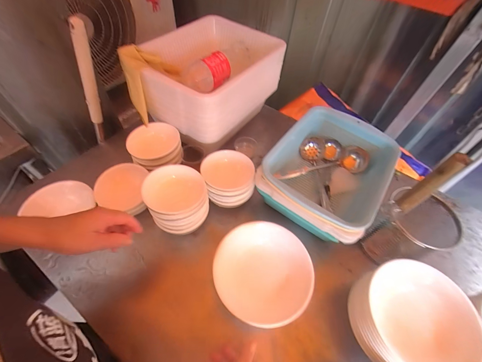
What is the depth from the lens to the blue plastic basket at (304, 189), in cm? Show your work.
Edges: (269, 151), (377, 215)
True span parallel to the image plane ≈ 31.4 cm
Span in pixels = √((377 - 269)² + (215 - 151)²) = 126 px
Focal length ≈ 230 px
Distance = focal length × true span / span in pixels = 230 × 31.4 / 126 = 57.3 cm
